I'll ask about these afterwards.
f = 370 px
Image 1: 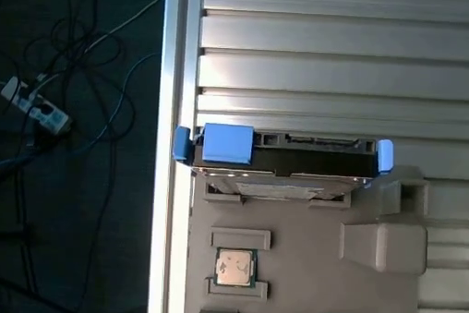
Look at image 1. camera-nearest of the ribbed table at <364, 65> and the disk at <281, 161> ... disk
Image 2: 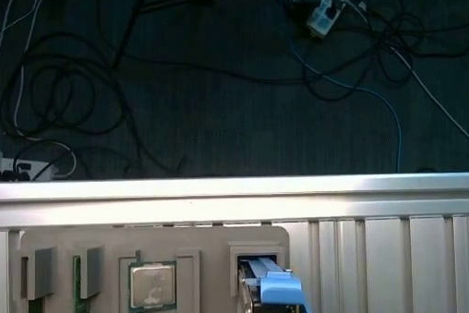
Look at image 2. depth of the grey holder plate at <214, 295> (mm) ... 288
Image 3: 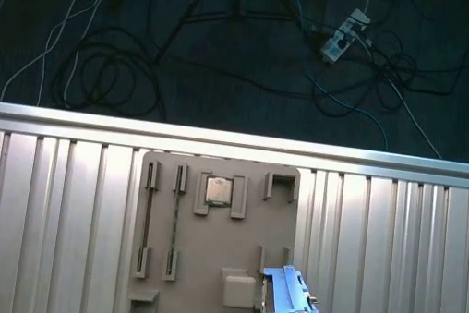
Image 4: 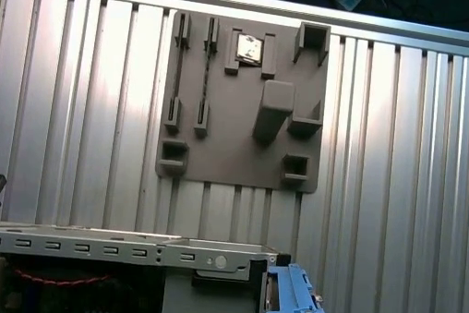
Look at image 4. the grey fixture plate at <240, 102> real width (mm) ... 200
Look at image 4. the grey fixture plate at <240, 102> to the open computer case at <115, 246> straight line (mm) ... 261
